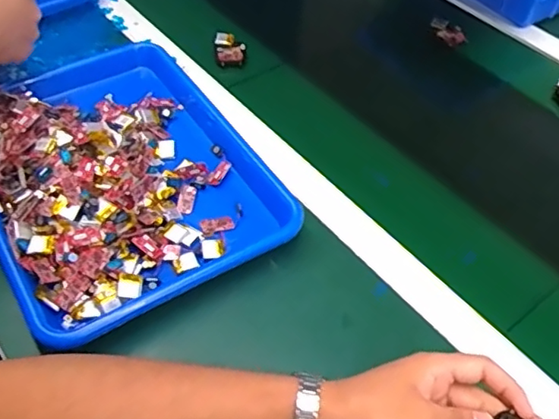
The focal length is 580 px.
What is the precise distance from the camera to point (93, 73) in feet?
2.17

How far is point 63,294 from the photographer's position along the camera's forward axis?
0.47 metres

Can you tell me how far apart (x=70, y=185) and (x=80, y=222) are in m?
0.04

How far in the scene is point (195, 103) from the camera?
66.0 centimetres

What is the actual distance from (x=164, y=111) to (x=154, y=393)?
337 mm

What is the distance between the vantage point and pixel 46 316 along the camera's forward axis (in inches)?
18.16

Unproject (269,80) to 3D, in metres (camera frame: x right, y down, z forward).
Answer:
(-0.013, -0.159, 0.713)

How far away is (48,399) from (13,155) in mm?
263

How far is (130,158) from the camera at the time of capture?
568 mm

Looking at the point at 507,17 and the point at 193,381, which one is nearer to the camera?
the point at 193,381

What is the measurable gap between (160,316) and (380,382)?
0.609 ft

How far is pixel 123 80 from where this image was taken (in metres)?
0.68

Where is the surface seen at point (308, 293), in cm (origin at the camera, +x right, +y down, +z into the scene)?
(2.6, 7.3, 51.0)

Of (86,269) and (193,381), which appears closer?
(193,381)

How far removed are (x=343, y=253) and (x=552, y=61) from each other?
484mm

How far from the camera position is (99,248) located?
49.2 cm

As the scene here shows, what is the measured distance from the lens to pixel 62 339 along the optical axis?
0.44m

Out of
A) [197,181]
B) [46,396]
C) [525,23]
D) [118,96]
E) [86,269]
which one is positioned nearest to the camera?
[46,396]

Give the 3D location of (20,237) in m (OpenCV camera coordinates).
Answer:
(-0.221, 0.024, 0.491)

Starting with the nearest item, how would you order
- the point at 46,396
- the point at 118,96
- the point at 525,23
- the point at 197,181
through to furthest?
the point at 46,396, the point at 197,181, the point at 118,96, the point at 525,23

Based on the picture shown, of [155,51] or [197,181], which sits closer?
[197,181]

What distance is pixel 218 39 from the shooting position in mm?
720

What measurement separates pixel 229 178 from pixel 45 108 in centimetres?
20.6
